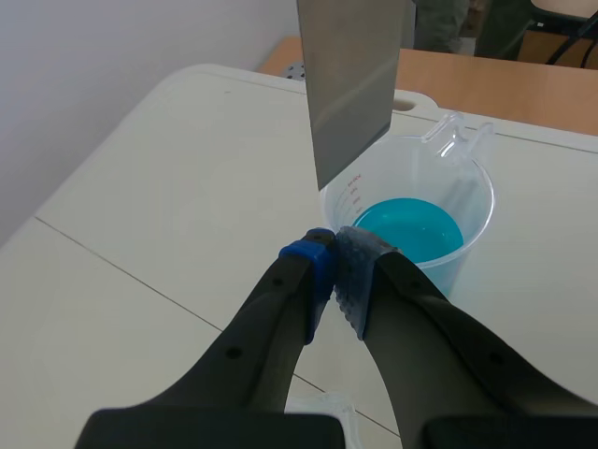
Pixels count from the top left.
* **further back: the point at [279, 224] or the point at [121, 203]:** the point at [121, 203]
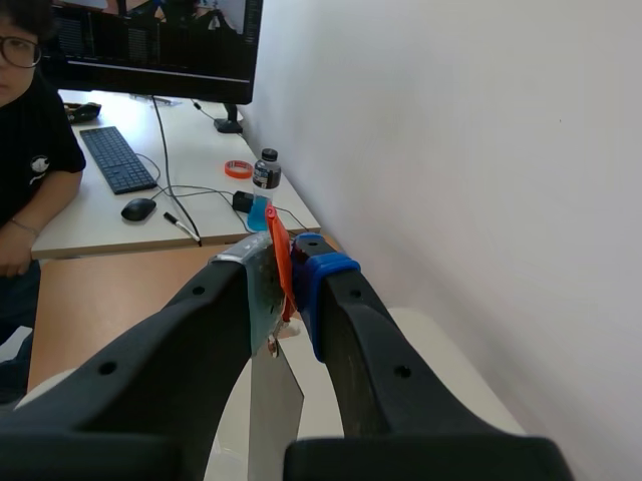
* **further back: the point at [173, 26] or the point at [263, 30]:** the point at [263, 30]
